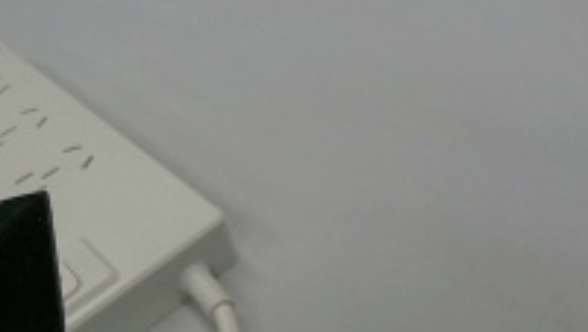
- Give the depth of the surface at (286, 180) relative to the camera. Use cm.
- Maybe 27.6 cm.
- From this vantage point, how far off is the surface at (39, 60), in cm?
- Around 38.4 cm.
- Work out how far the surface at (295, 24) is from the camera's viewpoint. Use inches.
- 14.7 in.
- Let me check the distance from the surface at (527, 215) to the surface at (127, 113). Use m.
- approx 0.201 m
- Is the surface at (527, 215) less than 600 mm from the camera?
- Yes.
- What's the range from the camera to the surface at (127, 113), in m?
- 0.330 m or so.
